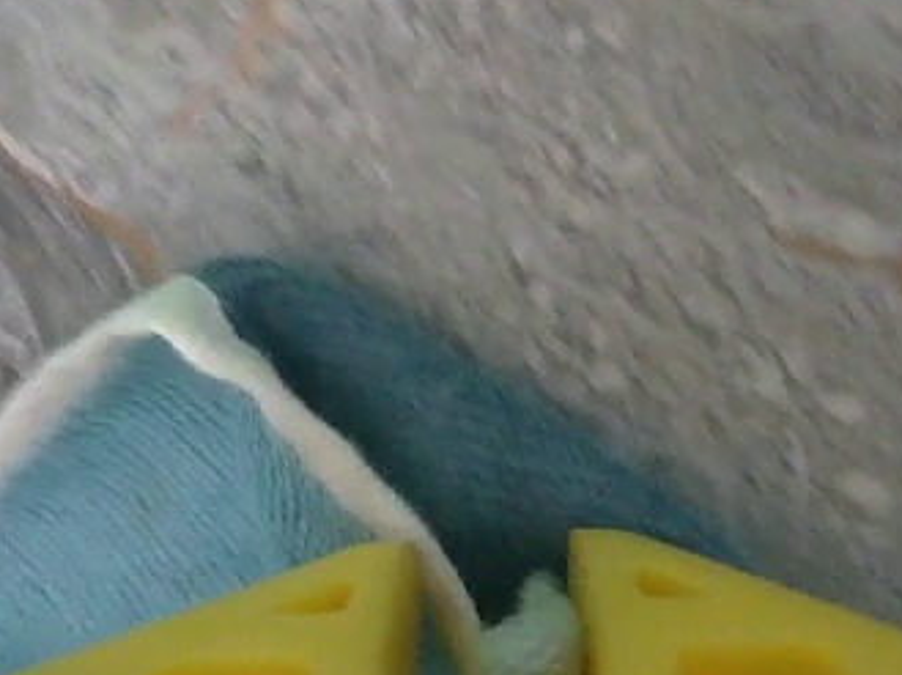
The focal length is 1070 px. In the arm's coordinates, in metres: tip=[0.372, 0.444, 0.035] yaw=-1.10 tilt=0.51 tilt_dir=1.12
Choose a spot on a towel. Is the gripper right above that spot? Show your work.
Towel: pixel (256, 421)
Where the gripper would land: (495, 588)
Error right in the picture ≈ -0.025 m
Error up in the picture ≈ 0.012 m
Picture right, in the arm's axes = (cos(yaw), sin(yaw)) = (cos(-1.10), sin(-1.10)) = (0.454, -0.891)
Picture up, in the arm's axes = (-sin(yaw), cos(yaw)) = (0.891, 0.454)
Move = error right · picture right + error up · picture up = -0.025 · (0.454, -0.891) + 0.012 · (0.891, 0.454) = (-0.001, 0.028) m
New position = tip + move = (0.372, 0.444) + (-0.001, 0.028) = (0.371, 0.472) m
Distance to move = √((-0.001)² + 0.028²) = 0.028 m
Lined up (within 0.02 m)? 0.028 ≥ 0.02, so no
